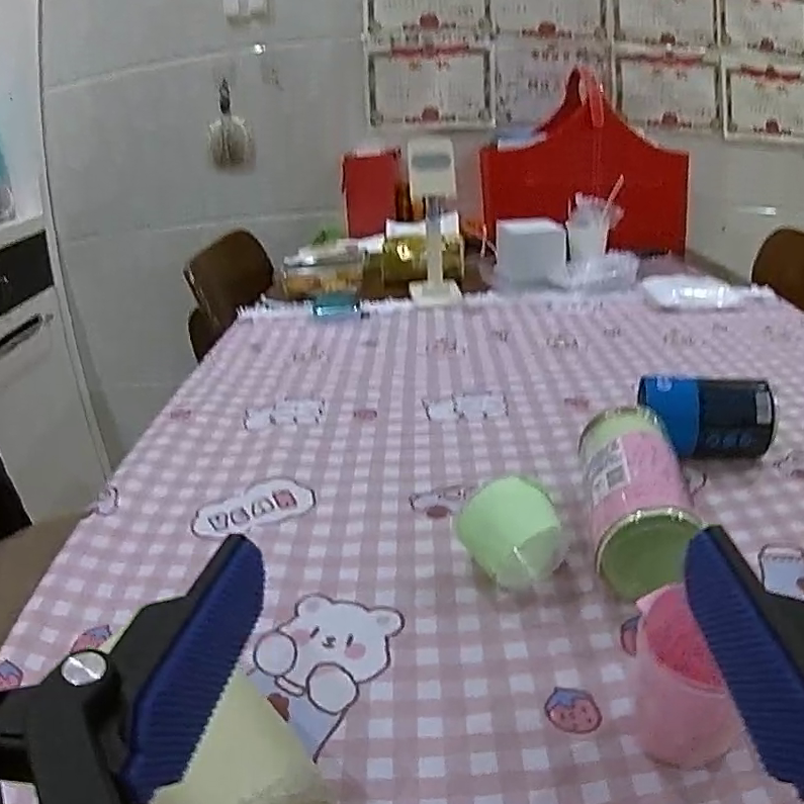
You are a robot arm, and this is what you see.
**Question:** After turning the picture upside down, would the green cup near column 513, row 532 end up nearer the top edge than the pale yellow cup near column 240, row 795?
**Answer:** no

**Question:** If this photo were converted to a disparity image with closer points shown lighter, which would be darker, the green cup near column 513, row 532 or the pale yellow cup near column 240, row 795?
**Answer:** the green cup

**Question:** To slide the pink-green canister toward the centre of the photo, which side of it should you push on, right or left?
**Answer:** right

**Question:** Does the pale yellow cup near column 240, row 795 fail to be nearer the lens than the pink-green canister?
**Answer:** no

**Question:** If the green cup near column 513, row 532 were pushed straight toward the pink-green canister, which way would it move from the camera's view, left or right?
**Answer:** right

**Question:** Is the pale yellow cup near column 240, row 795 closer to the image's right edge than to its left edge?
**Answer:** no

